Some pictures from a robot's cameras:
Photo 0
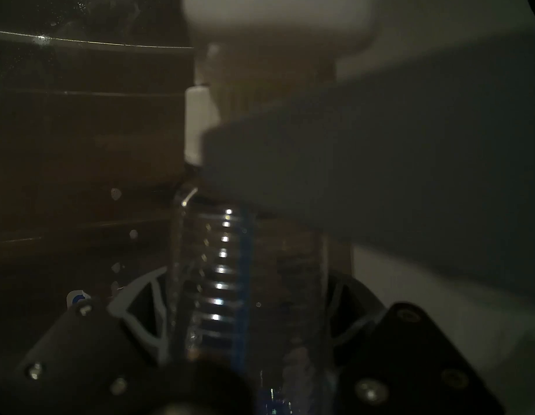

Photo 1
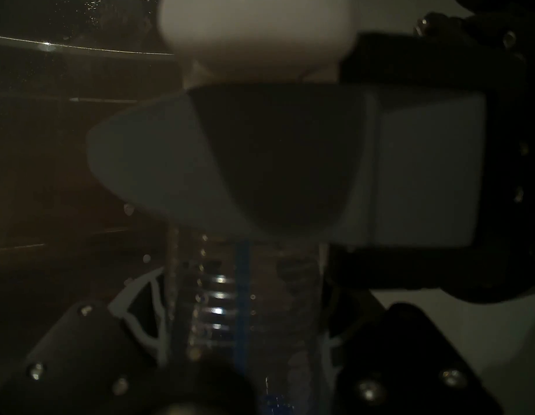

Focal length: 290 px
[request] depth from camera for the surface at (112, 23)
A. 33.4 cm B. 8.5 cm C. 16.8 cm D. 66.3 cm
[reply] C.
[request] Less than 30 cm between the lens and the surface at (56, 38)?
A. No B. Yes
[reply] B.
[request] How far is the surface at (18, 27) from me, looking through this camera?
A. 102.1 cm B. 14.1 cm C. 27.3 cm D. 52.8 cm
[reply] B.
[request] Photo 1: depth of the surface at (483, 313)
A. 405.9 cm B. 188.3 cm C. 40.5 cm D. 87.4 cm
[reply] C.
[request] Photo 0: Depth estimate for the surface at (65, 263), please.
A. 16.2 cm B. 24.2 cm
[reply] A.
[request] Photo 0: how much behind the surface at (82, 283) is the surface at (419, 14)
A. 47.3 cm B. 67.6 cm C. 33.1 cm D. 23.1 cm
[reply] D.
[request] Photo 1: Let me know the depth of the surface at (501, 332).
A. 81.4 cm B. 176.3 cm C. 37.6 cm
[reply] C.
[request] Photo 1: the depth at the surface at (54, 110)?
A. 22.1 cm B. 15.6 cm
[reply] B.
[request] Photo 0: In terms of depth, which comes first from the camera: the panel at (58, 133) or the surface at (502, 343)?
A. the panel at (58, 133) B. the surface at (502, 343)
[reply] A.
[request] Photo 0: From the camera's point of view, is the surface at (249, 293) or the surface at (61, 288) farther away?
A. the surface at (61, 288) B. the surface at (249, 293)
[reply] A.
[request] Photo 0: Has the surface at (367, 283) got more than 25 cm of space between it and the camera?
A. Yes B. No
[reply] A.
